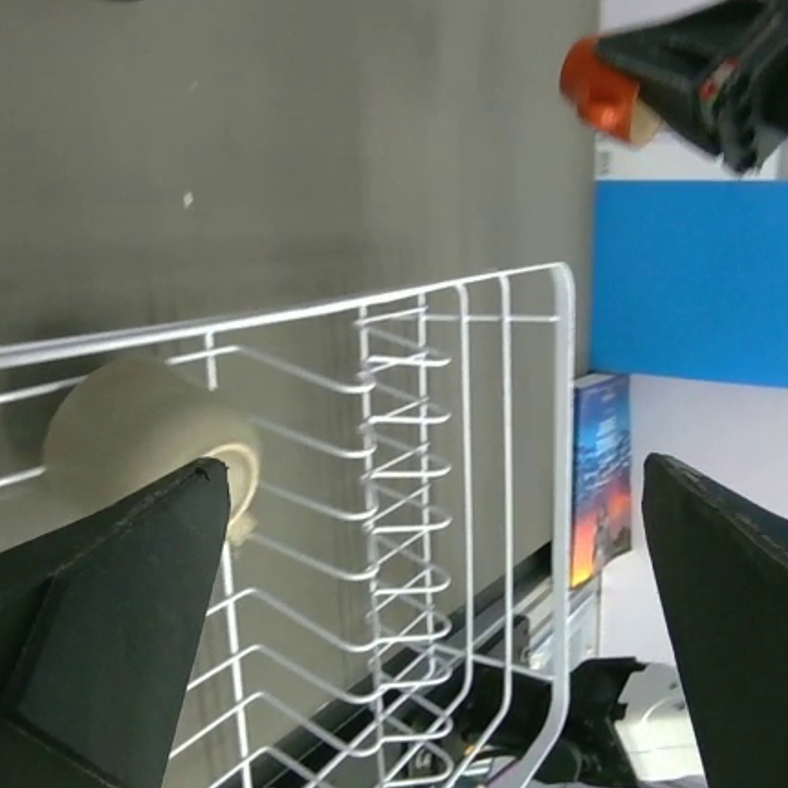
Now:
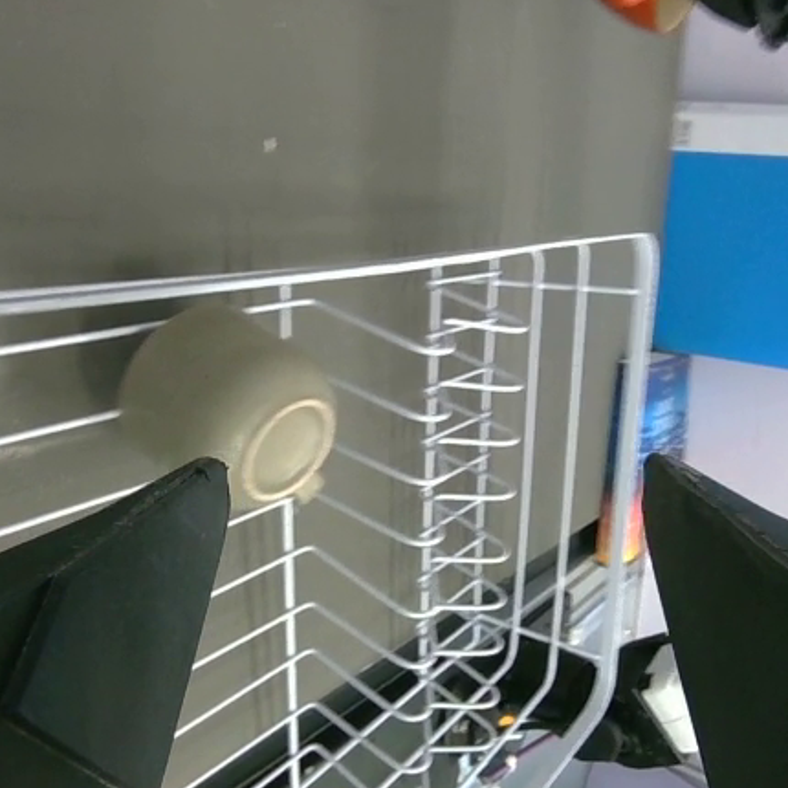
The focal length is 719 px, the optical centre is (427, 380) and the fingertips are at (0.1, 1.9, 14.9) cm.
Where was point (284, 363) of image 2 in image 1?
[208, 409]
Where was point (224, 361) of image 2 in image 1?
[148, 411]
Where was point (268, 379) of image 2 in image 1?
[193, 426]
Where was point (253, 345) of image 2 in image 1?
[177, 394]
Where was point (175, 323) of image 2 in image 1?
[96, 377]
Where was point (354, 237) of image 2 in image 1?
[278, 284]
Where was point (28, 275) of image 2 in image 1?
out of view
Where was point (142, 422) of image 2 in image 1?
[67, 477]
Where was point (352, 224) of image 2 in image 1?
[276, 272]
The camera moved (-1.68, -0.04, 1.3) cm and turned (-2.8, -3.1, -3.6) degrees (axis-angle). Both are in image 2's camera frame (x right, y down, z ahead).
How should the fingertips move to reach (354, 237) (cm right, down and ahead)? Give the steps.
Same point in image 1: (278, 284)
Lens distortion: small
Without the rotation = (278, 284) rotated by (2.8, 3.1, 3.6) degrees = (325, 241)
Parallax in x = 325 - 354 = -29 px
Pixels from centre = 325 - 427 = -102 px
Depth = (focal length · move right - pixels from centre · move ahead) / parallax = (719 · (-1.68) - (-102) · 1.3) / (-29) = (-1207.92 - (-132.6)) / (-29) = -1075.32 / (-29) = 37.1 cm
Right of the camera = (x - centre x) · depth / focal length = (354 - 427) · 37.1 / 719 = -3.8 cm
Down from the camera = (y - centre y) · depth / focal length = (237 - 380) · 37.1 / 719 = -7.4 cm
Offset = (right, down, depth) - fingertips = (-3.8, -7.4, 37.1) - (0.1, 1.9, 14.9) = (-3.9, -9.3, 22.2) cm
Would closing now pinch that exact spot? no
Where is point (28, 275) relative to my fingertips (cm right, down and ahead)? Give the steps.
Same point in image 1: out of view, so can't triangulate
Depth by eye ≈ 24.2 cm
Right of the camera ≈ -13.6 cm
Down from the camera ≈ -3.6 cm
Offset = (right, down, depth) - fingertips = (-13.6, -3.6, 24.2) - (0.1, 1.9, 14.9) = (-13.7, -5.5, 9.3) cm
Would closing now pinch that exact spot? no
